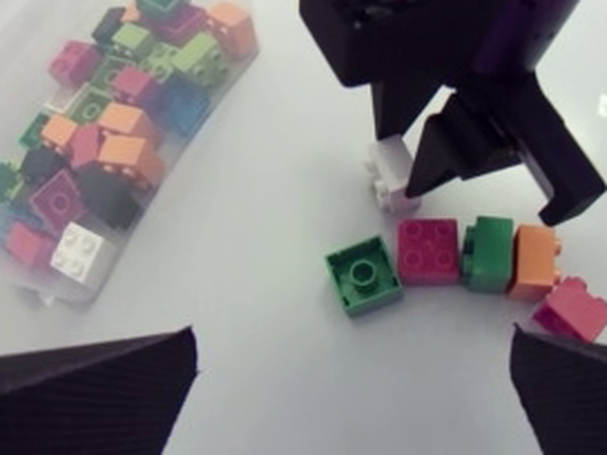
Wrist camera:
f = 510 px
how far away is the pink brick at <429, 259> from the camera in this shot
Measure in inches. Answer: That's 10.1 in.
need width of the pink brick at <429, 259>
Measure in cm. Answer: The pink brick at <429, 259>: about 3.1 cm.
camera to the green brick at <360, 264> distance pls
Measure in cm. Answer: Its depth is about 25.9 cm.
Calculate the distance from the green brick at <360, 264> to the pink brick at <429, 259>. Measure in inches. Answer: Close to 1.4 in.
